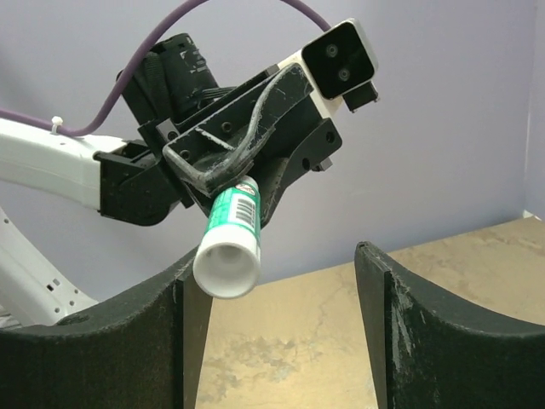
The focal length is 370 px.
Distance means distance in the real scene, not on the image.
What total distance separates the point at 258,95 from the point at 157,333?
16.3 centimetres

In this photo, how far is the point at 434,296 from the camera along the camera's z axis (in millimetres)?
95

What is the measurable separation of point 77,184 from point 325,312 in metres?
0.430

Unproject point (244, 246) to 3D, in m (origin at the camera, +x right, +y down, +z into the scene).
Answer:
(-0.008, 0.012, 0.105)

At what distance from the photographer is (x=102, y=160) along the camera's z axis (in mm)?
314

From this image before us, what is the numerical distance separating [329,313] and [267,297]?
0.432ft

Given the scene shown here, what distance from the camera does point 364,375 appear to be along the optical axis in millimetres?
475

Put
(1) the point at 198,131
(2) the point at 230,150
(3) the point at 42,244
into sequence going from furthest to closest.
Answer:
(3) the point at 42,244, (1) the point at 198,131, (2) the point at 230,150

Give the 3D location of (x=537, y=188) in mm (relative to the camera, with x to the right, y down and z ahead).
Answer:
(535, -32, 714)

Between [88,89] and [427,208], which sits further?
[427,208]

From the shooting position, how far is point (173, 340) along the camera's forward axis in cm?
11.5

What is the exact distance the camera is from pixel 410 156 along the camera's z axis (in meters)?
0.704

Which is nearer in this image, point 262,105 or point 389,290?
point 389,290

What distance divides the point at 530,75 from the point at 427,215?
1.052 ft

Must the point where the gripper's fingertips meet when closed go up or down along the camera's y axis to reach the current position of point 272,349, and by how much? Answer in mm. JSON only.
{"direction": "down", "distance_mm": 194}

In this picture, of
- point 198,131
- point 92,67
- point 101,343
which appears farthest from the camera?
point 92,67

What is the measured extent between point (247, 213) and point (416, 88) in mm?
636

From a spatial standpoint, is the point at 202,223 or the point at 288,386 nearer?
the point at 288,386

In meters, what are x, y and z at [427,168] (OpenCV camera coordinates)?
(0.307, -0.071, 0.715)

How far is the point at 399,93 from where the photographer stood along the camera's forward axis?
66.2 centimetres

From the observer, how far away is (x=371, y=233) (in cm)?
75.4

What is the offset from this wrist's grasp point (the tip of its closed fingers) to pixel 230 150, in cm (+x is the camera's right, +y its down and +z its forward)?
(-2.6, -5.6, 4.2)

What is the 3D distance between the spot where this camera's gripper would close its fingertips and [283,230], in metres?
0.591

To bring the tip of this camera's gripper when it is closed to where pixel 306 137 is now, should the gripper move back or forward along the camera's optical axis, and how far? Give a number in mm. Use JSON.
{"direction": "forward", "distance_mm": 85}

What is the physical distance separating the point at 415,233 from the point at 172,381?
0.727m

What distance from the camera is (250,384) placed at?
50.8 cm

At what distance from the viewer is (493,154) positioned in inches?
28.20
